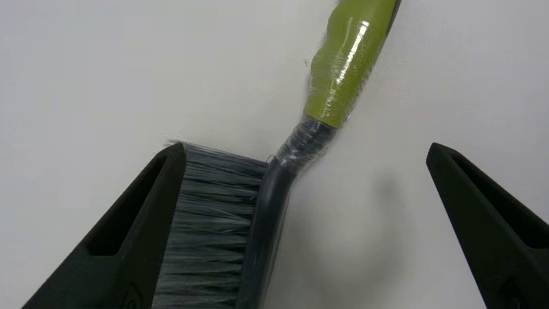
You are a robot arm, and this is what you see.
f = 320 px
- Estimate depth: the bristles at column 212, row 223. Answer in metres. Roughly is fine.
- Roughly 0.17 metres.
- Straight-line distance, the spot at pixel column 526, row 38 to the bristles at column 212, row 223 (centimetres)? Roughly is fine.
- Roughly 18 centimetres.
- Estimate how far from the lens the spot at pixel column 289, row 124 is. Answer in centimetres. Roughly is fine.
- Roughly 19 centimetres.
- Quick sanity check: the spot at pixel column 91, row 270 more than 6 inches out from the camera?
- No.
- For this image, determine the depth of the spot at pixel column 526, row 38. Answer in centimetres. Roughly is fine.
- Roughly 15 centimetres.
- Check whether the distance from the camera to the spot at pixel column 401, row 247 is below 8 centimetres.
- No.
